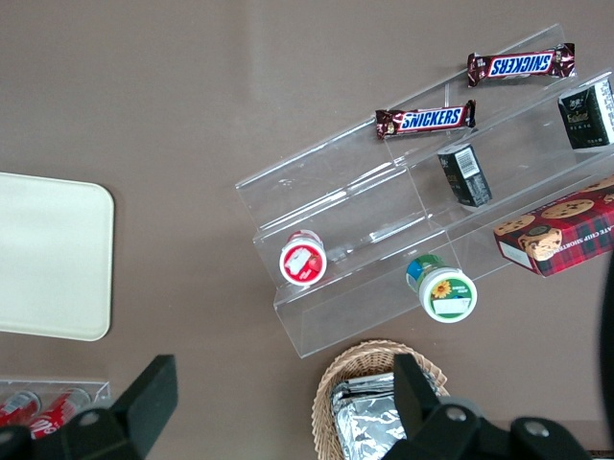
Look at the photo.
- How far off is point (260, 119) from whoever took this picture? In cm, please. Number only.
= 56.0
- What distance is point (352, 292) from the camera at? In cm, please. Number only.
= 58.3
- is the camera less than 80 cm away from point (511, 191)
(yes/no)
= Yes.
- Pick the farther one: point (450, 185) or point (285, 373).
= point (285, 373)
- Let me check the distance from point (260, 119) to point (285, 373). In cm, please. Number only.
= 40.8
